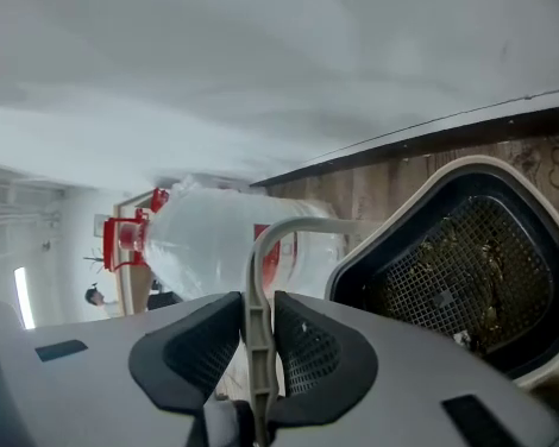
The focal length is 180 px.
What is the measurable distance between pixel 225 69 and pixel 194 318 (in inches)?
8.23

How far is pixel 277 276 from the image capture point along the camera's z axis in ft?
1.141

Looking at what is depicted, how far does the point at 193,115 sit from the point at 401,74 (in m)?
0.279

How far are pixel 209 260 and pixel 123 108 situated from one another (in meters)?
0.305

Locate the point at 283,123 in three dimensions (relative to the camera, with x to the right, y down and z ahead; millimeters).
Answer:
(9, -148, 243)

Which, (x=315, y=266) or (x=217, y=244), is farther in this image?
(x=315, y=266)

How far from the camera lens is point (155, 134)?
30.6 centimetres

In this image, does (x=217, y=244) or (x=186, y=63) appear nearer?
(x=186, y=63)

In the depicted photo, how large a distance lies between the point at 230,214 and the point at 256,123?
164 mm

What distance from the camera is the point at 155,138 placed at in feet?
1.071

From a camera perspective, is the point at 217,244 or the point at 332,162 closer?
the point at 217,244

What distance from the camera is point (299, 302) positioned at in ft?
0.305

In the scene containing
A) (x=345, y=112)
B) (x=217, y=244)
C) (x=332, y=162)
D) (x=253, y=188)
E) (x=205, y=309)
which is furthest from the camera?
(x=253, y=188)

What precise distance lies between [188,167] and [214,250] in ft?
1.385

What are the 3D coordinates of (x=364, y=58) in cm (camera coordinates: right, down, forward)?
(7.5, -13.2, 10.8)

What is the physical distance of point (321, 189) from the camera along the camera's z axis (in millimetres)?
485

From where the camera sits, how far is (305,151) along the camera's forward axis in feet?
1.129

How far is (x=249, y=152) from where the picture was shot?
1.286 ft

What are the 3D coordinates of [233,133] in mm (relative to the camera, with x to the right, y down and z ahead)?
(-82, -166, 299)

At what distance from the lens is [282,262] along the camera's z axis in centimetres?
34.5

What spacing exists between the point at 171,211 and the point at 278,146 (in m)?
0.238

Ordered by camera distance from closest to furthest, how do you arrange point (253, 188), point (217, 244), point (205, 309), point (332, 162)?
point (205, 309) → point (217, 244) → point (332, 162) → point (253, 188)

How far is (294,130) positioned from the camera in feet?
0.865
